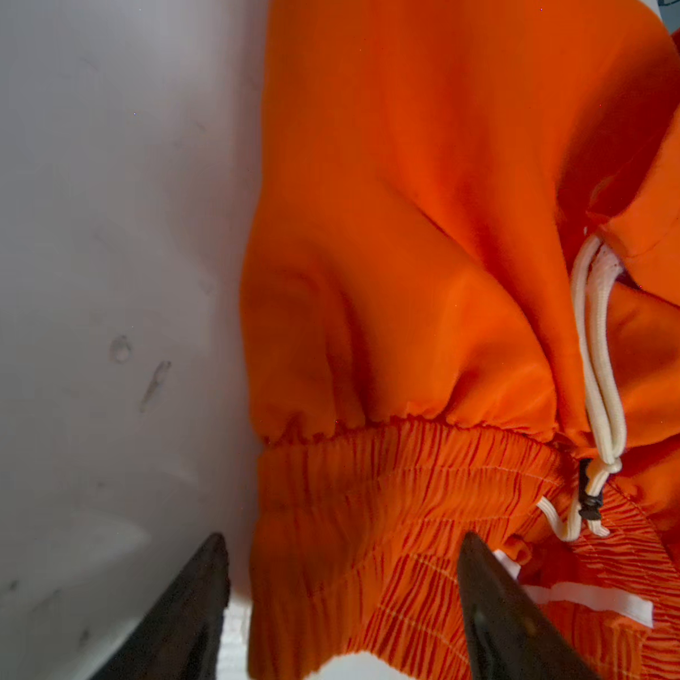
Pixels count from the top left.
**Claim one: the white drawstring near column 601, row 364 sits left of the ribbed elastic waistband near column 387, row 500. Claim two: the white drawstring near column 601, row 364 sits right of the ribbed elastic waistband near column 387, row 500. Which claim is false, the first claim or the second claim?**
The first claim

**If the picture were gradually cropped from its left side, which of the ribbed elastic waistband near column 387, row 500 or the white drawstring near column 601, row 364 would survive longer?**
The white drawstring

